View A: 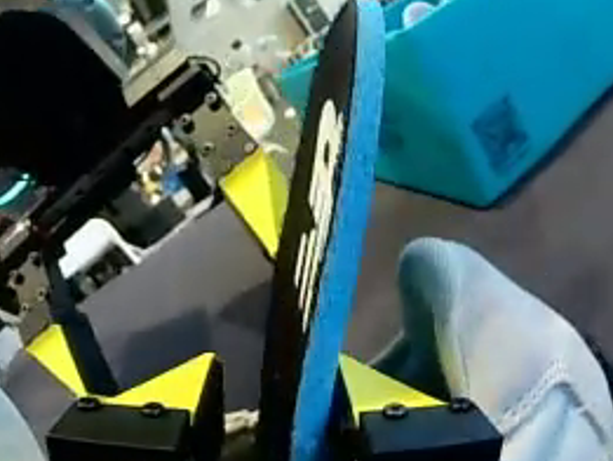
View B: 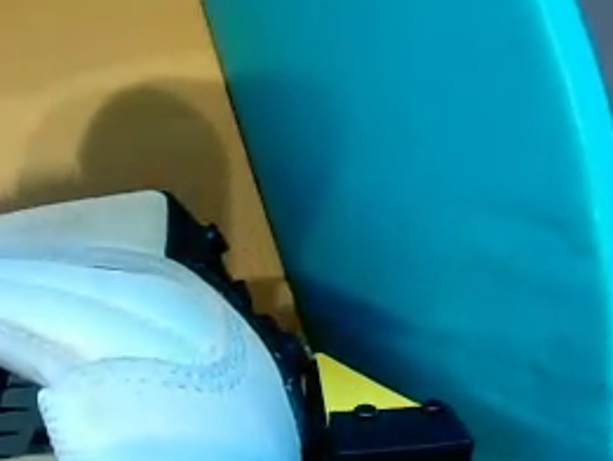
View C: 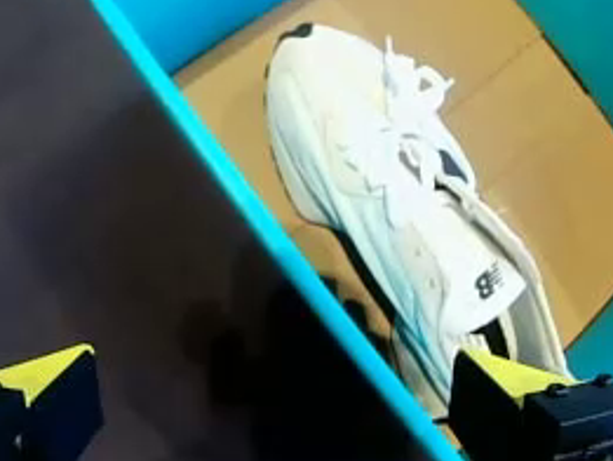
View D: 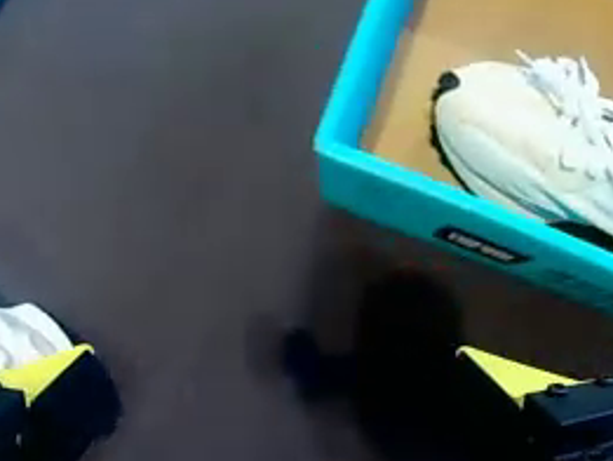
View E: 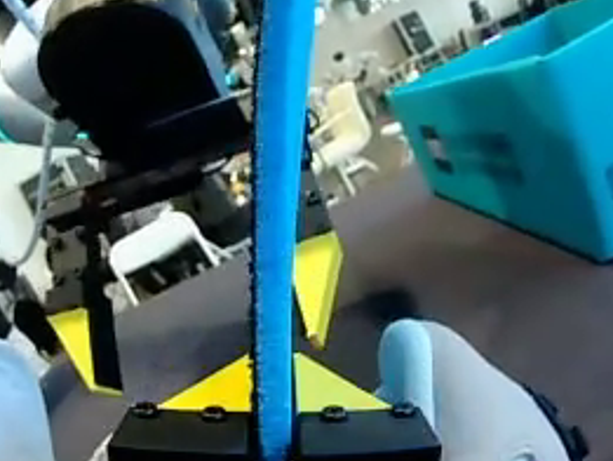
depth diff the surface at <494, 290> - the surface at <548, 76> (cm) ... 9
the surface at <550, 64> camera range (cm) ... 25
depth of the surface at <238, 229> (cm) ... 269
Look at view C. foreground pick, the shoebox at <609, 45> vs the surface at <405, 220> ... surface at <405, 220>
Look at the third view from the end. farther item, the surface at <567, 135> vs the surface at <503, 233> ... surface at <567, 135>
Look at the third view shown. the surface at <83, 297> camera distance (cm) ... 33
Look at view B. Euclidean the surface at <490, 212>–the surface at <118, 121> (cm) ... 13
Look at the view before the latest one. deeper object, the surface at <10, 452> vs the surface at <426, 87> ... surface at <426, 87>
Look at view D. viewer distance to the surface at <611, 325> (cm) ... 34
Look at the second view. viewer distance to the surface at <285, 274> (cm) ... 18
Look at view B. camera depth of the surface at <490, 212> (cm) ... 8
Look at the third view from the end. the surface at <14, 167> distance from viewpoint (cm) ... 33
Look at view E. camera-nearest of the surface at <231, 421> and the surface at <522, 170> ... surface at <231, 421>
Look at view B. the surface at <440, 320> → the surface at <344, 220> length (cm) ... 4
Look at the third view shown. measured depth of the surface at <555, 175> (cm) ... 36
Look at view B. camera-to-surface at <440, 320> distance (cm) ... 10
